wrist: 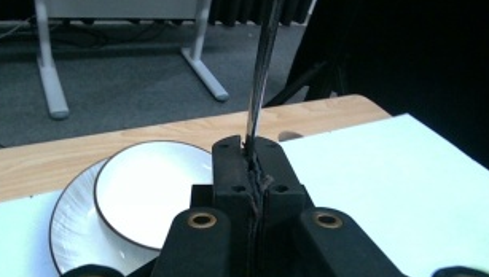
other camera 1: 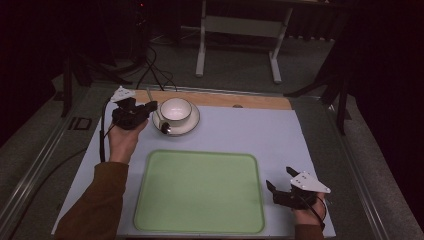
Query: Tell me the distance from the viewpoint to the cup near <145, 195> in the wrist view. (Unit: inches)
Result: 11.5
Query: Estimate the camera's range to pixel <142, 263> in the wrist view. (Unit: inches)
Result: 9.2
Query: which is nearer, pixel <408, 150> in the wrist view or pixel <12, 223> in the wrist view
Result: pixel <12, 223> in the wrist view
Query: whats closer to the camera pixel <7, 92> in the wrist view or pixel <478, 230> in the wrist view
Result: pixel <478, 230> in the wrist view
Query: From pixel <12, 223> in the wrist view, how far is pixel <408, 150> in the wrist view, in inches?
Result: 20.6
